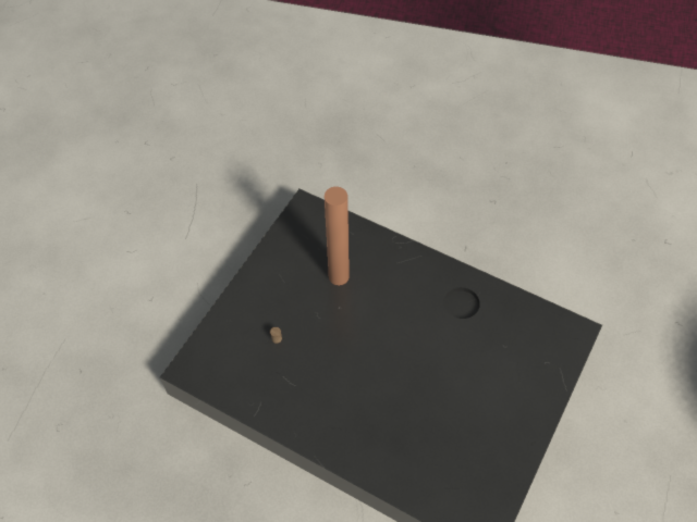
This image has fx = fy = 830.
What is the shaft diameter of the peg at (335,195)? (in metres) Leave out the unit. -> 0.009
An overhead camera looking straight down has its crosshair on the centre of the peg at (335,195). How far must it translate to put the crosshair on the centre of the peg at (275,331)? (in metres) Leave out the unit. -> 0.041
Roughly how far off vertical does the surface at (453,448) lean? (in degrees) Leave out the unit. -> 90
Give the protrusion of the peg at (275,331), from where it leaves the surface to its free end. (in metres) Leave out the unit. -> 0.006
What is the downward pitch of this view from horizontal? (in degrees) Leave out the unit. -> 58
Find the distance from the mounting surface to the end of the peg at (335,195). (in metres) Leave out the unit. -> 0.061
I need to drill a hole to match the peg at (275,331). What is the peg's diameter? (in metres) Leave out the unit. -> 0.004
